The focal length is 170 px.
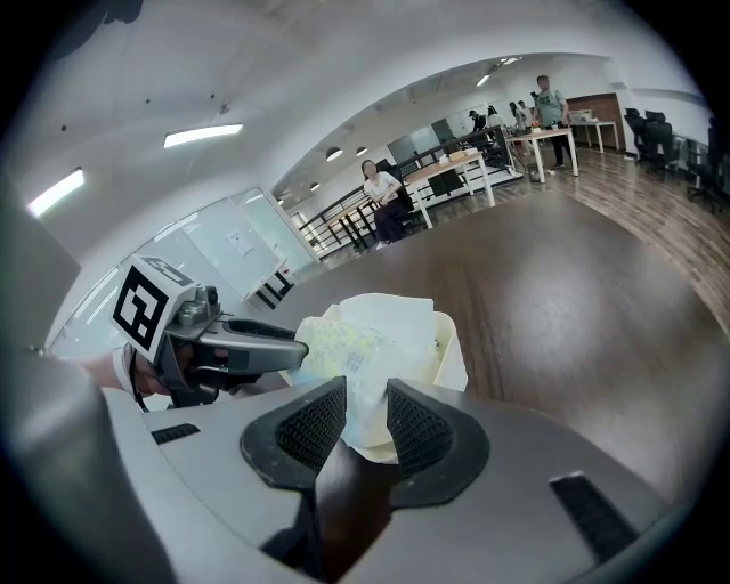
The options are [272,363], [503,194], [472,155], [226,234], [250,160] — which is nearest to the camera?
[272,363]

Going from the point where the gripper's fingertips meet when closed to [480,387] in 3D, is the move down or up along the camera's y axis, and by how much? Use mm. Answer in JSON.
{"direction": "down", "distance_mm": 50}

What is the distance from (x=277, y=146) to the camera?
264.7cm

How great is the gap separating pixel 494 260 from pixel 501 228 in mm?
133

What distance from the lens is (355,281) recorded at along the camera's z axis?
543 mm

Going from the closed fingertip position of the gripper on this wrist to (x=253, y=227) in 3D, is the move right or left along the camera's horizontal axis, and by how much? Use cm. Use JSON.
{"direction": "left", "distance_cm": 219.8}

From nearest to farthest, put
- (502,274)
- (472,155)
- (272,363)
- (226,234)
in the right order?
1. (272,363)
2. (502,274)
3. (472,155)
4. (226,234)

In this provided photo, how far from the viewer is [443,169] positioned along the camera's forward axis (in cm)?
166.3

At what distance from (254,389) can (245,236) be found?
331.5cm

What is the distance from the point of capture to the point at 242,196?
2.737 meters

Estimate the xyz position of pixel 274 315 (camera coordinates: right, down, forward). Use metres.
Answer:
(-0.431, 0.096, 0.745)

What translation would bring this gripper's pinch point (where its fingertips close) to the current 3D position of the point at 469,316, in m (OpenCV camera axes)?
(0.160, -0.020, 0.130)

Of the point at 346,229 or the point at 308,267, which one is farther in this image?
the point at 308,267

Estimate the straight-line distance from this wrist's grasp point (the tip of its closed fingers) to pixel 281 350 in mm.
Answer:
88

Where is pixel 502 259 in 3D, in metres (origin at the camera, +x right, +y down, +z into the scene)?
(0.257, -0.067, 0.276)

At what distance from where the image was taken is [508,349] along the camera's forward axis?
170mm

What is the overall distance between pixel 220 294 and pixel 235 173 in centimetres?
255.0

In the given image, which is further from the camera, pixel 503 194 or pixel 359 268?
pixel 503 194

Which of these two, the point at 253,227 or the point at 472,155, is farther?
the point at 253,227

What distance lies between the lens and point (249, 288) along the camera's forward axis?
8.597 ft

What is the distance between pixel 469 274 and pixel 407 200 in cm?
221.0

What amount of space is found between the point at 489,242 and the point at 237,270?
3279 mm

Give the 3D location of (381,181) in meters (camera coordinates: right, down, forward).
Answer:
(0.180, -1.408, 1.928)

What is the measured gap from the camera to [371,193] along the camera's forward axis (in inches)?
80.59

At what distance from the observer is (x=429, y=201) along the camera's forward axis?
9.886ft

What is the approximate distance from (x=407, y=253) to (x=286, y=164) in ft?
12.822

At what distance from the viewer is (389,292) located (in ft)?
1.302
